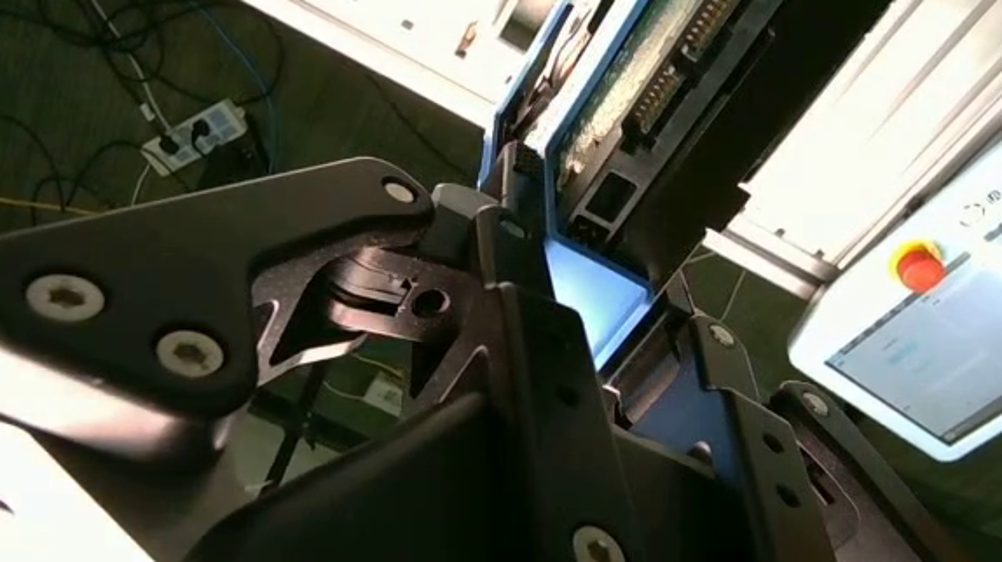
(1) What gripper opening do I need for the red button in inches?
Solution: Best guess: 1 inch.
